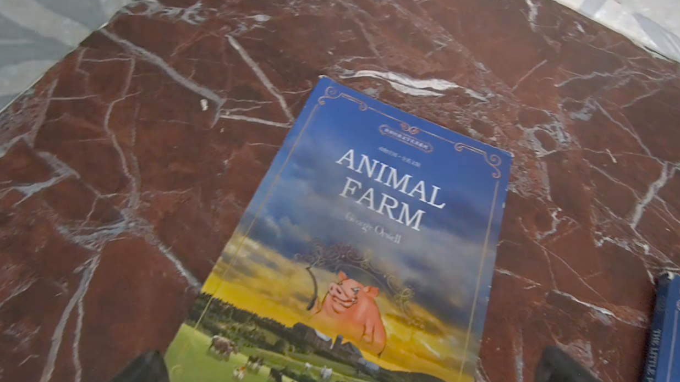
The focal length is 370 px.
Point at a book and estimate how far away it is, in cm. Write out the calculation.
Position in the image: (321, 358)
Edges: (223, 250), (477, 354)
Span in the image = sqrt((477 - 223)^2 + (354 - 250)^2) = 274 px
True span: about 14.7 cm
Distance from the camera = focal length * true span / span in the image = 370 * 14.7 / 274 = 19.9 cm
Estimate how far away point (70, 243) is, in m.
0.208
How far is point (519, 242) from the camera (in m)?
0.260
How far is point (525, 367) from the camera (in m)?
0.223
